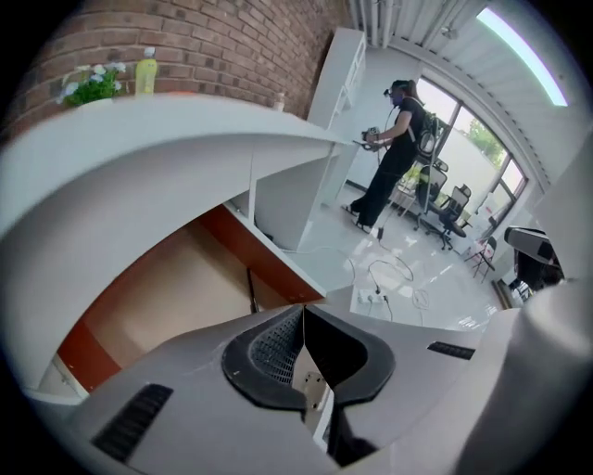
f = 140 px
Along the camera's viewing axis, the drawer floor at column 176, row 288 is 0.169 meters out.
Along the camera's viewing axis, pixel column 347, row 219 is 1.526 meters out.
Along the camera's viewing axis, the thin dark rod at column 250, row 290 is 0.245 meters out.
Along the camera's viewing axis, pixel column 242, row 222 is 0.192 meters out.
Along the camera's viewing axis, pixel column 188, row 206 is 0.098 meters out.
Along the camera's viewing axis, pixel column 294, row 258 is 0.939 meters out.
